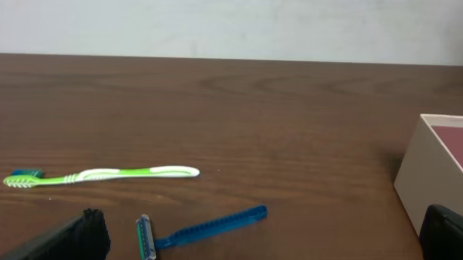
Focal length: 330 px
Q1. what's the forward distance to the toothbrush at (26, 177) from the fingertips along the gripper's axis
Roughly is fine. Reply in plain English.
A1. About 193 millimeters, forward only.

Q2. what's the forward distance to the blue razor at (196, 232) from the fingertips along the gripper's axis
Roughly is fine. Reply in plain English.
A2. About 137 millimeters, forward only.

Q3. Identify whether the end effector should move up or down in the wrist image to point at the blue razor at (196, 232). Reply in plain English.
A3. It's down.

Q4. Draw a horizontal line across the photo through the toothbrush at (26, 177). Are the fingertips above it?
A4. No.

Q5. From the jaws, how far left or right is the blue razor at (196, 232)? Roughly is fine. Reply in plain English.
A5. Maybe 52 millimeters to the left.

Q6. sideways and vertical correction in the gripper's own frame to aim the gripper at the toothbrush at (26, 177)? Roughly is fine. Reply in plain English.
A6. Move the gripper 232 millimeters to the left and 137 millimeters down.

